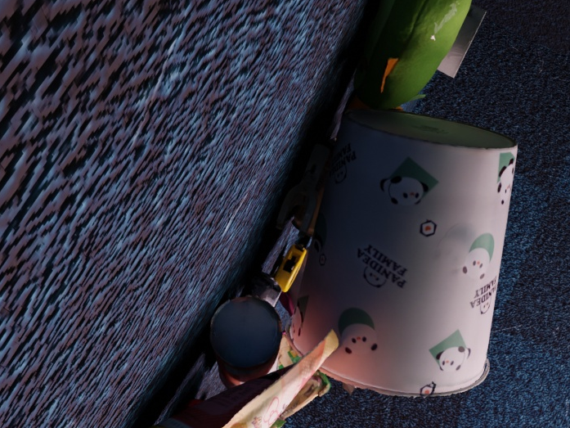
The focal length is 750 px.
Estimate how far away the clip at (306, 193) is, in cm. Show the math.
Edges: (317, 144), (283, 227)
Actual span parallel to the image plane ≈ 9.7 cm
Span in the image = √((317 − 283)² + (227 − 144)²) = 90 px
Distance from the camera = focal length × actual span / span in the image = 750 × 9.7 / 90 = 80.8 cm
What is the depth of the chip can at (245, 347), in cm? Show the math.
Edges: (241, 296), (241, 383)
Actual span parallel to the image plane ≈ 9.2 cm
Span in the image = 383 − 296 = 87 px
Distance from the camera = focal length × actual span / span in the image = 750 × 9.2 / 87 = 79.3 cm
